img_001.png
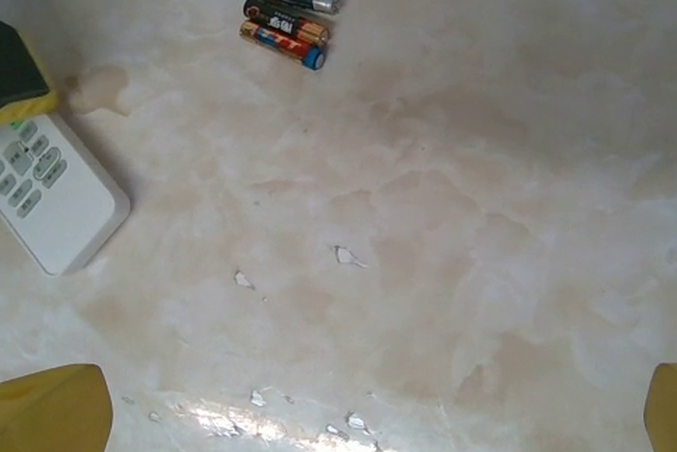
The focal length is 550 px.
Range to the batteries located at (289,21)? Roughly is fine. ~25 cm.
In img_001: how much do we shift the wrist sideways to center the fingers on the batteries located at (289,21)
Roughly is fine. Left 4 cm.
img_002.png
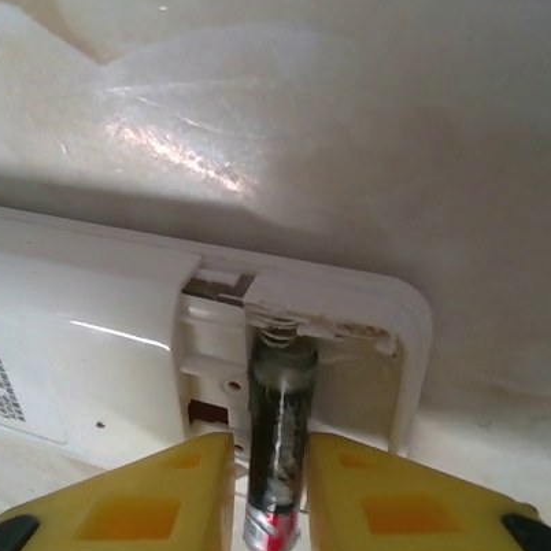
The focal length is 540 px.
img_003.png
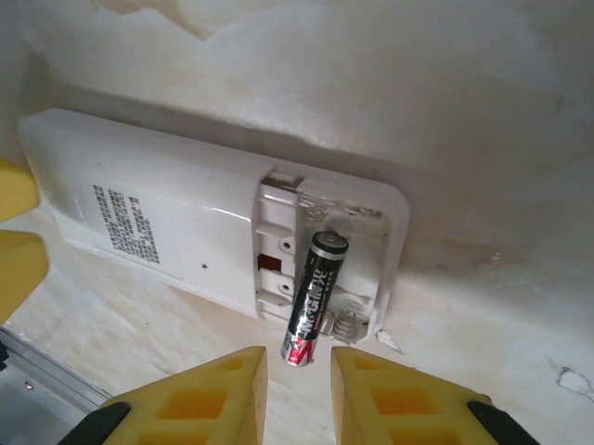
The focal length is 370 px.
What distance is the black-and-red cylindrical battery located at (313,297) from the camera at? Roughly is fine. ~10 cm.
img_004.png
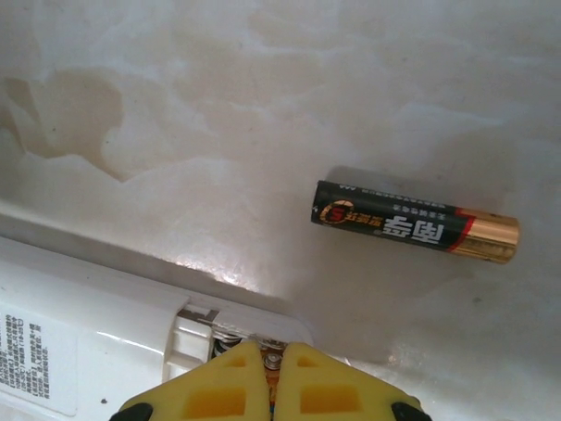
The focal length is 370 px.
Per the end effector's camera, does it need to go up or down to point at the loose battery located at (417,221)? Up.
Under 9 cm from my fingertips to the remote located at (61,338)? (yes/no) Yes.
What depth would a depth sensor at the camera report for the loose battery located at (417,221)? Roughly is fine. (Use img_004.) ~8 cm.
